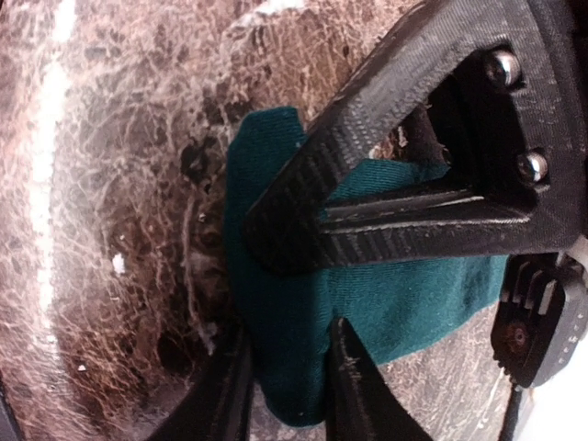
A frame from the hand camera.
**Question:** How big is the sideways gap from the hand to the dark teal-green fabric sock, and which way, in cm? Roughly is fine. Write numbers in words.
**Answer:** five centimetres to the right

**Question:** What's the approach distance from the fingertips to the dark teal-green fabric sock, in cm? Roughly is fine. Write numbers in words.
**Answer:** three centimetres

